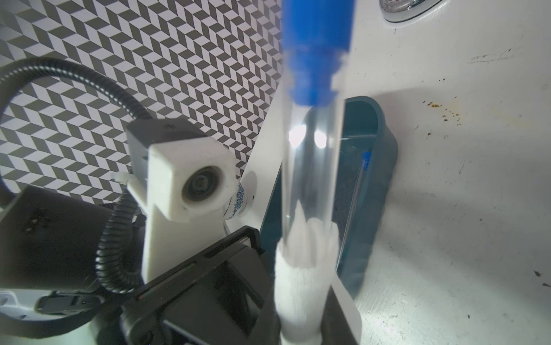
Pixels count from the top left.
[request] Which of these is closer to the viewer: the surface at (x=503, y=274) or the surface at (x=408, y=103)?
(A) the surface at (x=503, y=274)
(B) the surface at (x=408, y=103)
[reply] (A)
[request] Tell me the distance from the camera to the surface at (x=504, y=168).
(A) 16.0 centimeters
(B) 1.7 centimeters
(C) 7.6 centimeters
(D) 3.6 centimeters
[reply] (A)
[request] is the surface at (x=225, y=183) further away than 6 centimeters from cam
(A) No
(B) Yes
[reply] (B)
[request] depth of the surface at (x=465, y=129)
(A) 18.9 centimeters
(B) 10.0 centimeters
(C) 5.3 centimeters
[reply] (A)
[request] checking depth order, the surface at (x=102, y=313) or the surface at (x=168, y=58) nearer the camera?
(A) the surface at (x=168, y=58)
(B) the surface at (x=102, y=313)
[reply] (B)
